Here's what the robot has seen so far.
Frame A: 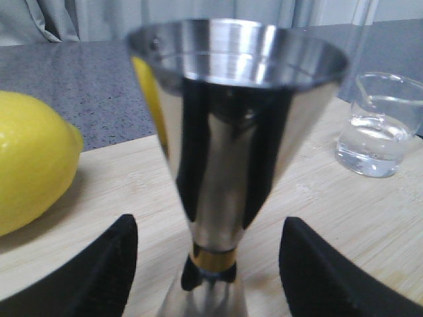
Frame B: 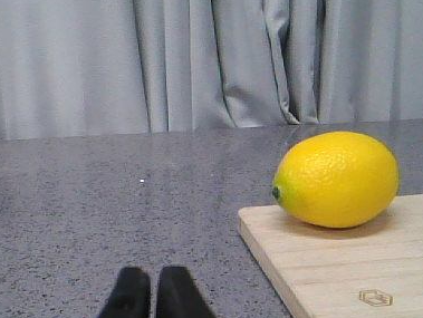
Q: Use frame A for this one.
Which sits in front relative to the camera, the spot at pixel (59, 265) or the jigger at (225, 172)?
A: The jigger at (225, 172)
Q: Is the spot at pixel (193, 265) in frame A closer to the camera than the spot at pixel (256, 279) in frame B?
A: Yes
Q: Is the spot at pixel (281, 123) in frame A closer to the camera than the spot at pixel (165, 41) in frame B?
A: Yes
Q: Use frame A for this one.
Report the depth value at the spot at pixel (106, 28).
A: About 52 centimetres
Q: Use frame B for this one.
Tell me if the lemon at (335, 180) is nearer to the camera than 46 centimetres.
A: Yes
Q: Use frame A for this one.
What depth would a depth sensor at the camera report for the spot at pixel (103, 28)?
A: About 51 centimetres
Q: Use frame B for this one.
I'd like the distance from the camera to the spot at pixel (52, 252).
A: About 40 centimetres
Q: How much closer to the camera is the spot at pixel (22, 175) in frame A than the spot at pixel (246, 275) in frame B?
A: 23 centimetres
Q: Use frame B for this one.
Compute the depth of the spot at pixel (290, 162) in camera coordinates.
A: About 38 centimetres
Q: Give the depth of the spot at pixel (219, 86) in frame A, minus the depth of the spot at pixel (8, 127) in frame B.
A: -67 centimetres
